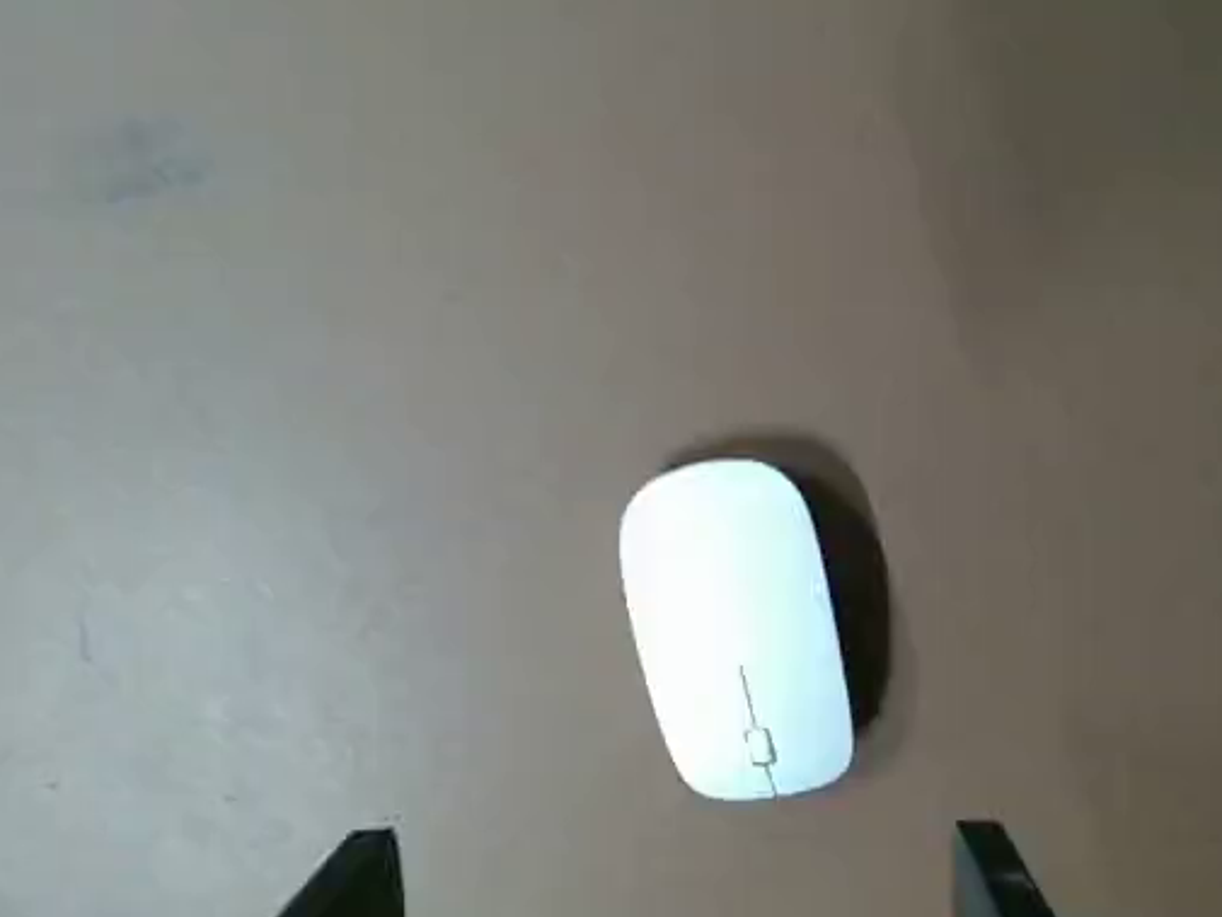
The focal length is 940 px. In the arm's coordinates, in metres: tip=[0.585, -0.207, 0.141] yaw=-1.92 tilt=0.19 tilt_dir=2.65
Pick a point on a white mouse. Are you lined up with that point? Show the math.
White mouse: pixel (719, 543)
Where the gripper would land: (718, 578)
Gap right in the image ≈ 0.000 m
Gap up in the image ≈ 0.011 m
Image right, in the arm's axes = (cos(yaw), sin(yaw)) = (cos(-1.92), sin(-1.92)) = (-0.342, -0.940)
Image up, in the arm's axes = (-sin(yaw), cos(yaw)) = (0.940, -0.342)
Move = gap right × image right + gap up × image up = 0.000 × (-0.342, -0.940) + 0.011 × (0.940, -0.342) = (0.010, -0.004) m
Goal = tip + move = (0.585, -0.207) + (0.010, -0.004) = (0.595, -0.211) m
Length of the move = √(0.010² + (-0.004)²) = 0.011 m
Lined up (within 0.02 m)? 0.011 < 0.02, so yes
